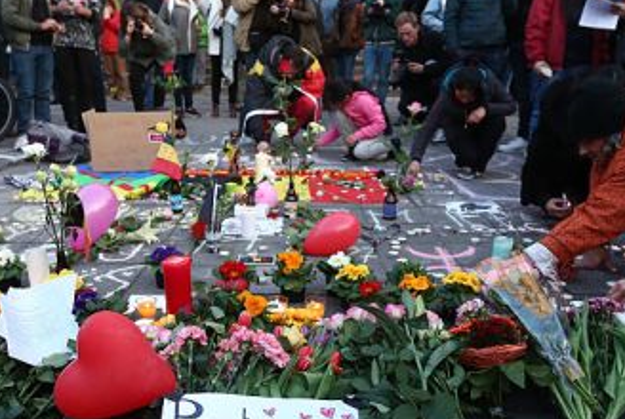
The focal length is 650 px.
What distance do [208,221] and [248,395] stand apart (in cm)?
230

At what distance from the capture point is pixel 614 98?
3.27 m

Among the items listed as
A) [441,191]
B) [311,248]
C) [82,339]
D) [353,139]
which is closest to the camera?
[82,339]

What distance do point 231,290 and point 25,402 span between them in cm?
92

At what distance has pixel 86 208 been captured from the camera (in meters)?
3.44

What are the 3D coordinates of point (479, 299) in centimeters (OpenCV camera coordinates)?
(63, 35, 248)

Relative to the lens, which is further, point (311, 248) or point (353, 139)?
point (353, 139)

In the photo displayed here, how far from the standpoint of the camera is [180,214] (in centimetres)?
466

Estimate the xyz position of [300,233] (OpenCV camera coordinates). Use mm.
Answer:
(-79, 150, 3940)

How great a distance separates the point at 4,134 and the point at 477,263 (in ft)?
19.2

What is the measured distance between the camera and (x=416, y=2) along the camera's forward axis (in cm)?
925

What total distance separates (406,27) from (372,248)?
4667 millimetres

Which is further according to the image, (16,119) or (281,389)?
(16,119)

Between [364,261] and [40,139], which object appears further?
[40,139]

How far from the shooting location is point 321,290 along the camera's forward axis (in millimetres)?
3228

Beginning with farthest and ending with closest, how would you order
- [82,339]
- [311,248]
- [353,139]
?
[353,139]
[311,248]
[82,339]

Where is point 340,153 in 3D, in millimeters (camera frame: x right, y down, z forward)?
(292, -601, 7209)

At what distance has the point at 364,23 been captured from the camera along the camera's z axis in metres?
10.0

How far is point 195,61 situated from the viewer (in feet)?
35.2

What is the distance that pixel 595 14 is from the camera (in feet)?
18.6

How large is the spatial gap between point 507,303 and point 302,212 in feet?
7.74

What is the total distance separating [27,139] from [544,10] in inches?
203

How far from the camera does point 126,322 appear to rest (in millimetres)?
1825
